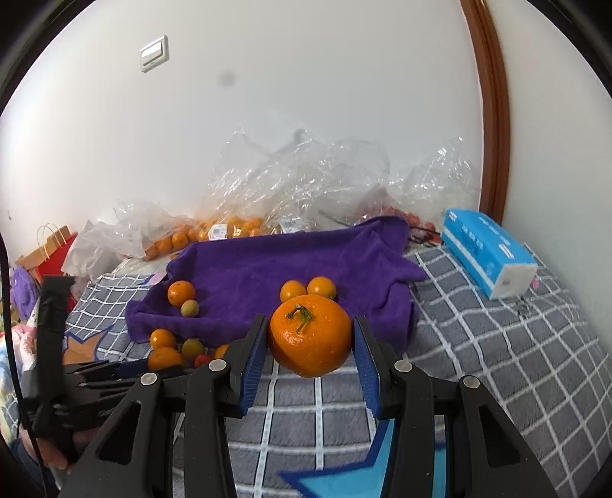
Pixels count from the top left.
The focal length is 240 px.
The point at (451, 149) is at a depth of 37 centimetres.
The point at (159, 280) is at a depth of 38 centimetres.
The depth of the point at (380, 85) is 38 centimetres.
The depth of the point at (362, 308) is 26 centimetres.
